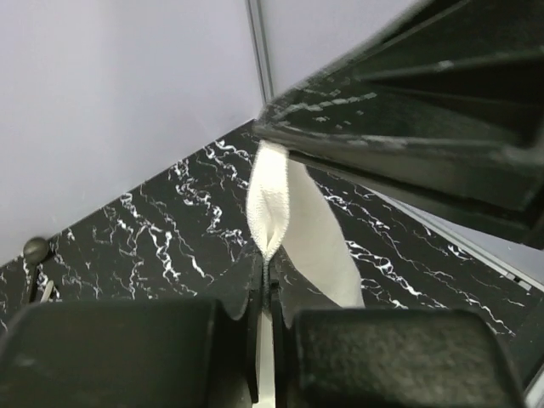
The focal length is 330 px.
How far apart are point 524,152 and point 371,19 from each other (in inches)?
21.41

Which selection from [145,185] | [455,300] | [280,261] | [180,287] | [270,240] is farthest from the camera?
[145,185]

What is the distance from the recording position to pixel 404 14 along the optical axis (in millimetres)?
89

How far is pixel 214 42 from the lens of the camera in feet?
2.271

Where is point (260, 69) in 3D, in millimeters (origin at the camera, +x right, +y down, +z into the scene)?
(-30, -328, 785)

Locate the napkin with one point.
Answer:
[293, 224]

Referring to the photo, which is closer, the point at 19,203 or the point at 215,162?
the point at 19,203

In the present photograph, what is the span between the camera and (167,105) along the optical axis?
702 millimetres

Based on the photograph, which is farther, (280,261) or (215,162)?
(215,162)

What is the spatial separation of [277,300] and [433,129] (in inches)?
2.20

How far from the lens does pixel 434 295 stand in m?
0.499

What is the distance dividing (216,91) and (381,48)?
2.369 ft

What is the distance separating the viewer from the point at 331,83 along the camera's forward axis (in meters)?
0.098

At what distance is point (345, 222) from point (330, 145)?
53.5cm

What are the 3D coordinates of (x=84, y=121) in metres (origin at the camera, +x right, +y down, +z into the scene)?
(-0.351, -0.159, 0.612)

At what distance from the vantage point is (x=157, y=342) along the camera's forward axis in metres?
0.032

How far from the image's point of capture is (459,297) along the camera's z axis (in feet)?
1.615

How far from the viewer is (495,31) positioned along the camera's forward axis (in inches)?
2.95
